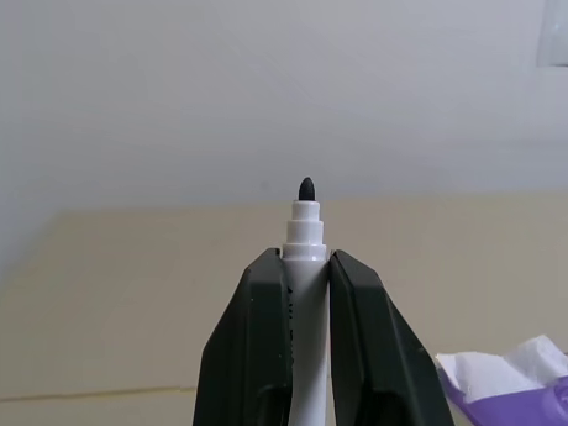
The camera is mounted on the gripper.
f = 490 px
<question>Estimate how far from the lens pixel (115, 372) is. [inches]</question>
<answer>18.2 inches from the camera.</answer>
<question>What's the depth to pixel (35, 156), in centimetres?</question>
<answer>Somewhere near 92.2 centimetres.</answer>
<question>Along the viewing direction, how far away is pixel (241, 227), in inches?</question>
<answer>It's 32.1 inches away.</answer>
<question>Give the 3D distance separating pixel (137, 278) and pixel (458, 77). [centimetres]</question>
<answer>That's roughly 72.5 centimetres.</answer>
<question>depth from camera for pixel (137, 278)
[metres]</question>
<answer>Somewhere near 0.647 metres.</answer>
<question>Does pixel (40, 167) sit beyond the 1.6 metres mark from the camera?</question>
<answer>no</answer>
